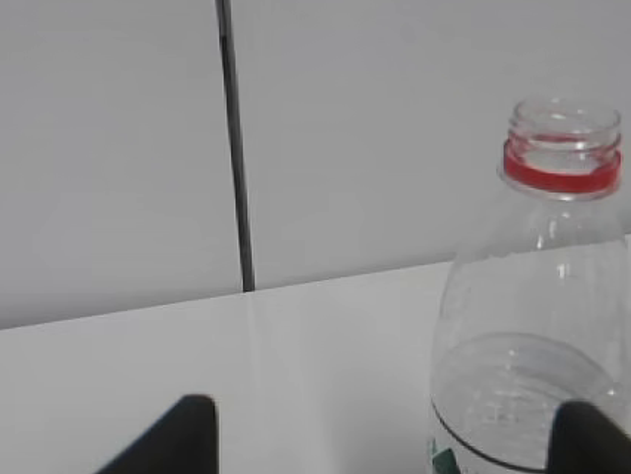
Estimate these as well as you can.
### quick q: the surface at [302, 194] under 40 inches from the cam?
Yes

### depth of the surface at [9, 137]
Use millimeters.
The depth is 445 millimeters.

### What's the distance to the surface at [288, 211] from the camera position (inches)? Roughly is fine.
20 inches from the camera.

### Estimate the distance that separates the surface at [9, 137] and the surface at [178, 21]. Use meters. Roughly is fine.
Just about 0.12 meters.

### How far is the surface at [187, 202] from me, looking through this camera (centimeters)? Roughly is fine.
About 49 centimeters from the camera.

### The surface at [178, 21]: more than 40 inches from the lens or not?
No

